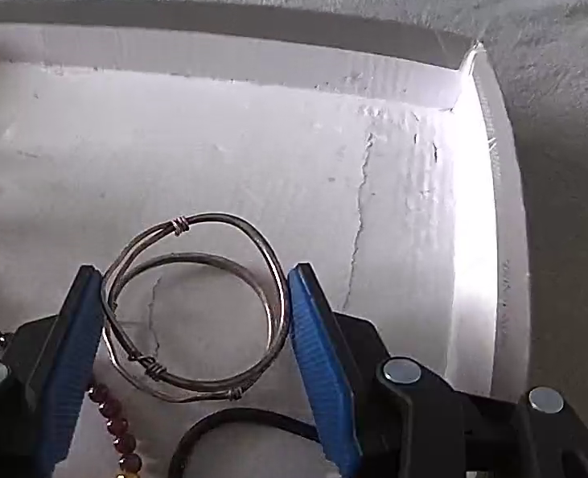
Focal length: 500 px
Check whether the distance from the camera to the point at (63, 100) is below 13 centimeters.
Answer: No.
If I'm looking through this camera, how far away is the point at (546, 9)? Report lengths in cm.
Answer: Depth: 25.1 centimeters.
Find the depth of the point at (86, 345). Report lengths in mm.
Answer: Roughly 98 millimeters.
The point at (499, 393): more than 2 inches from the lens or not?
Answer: Yes.
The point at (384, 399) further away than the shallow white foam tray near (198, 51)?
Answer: No.
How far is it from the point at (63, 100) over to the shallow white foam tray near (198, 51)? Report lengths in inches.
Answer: About 2.5 inches, straight-line.
